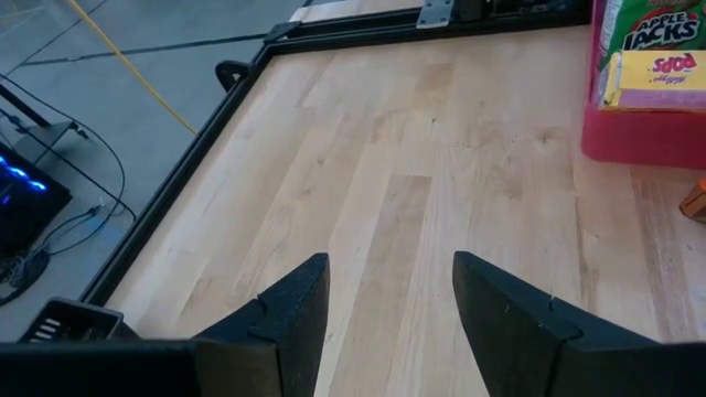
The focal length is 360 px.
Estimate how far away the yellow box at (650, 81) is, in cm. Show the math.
Real size ≈ 4.2 cm
Edges: (650, 51), (650, 109)
Size in pixels = 109 - 51 = 58 px
Distance from the camera = focal length × real size / size in pixels = 360 × 4.2 / 58 = 26.1 cm
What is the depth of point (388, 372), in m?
0.289
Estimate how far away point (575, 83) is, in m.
0.426
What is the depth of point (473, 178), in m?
0.383
